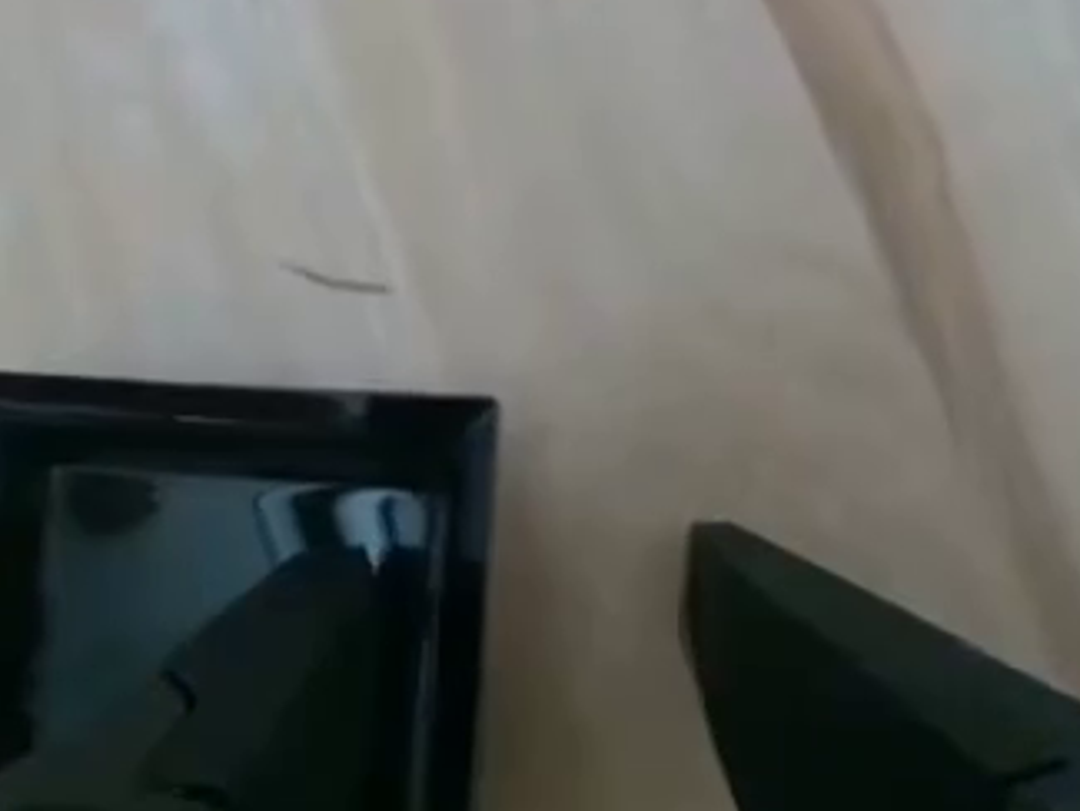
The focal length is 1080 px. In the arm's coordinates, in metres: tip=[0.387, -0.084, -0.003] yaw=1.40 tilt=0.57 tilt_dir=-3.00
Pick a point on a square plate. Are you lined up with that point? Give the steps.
Square plate: at (181, 563)
Where the gripper would land: (520, 560)
Offset right in the image ~ -0.031 m
Offset up in the image ~ 0.000 m
Image right, in the arm's axes = (cos(yaw), sin(yaw)) = (cos(1.40), sin(1.40)) = (0.170, 0.985)
Image up, in the arm's axes = (-sin(yaw), cos(yaw)) = (-0.985, 0.170)
Move = offset right * image right + offset up * image up = -0.031 * (0.170, 0.985) + 0.000 * (-0.985, 0.170) = (-0.005, -0.031) m
Goal = tip + move = (0.387, -0.084) + (-0.005, -0.031) = (0.382, -0.115) m
Distance to move = sqrt((-0.005)**2 + (-0.031)**2) = 0.031 m
Lined up (within 0.02 m)? 0.031 >= 0.02, so no
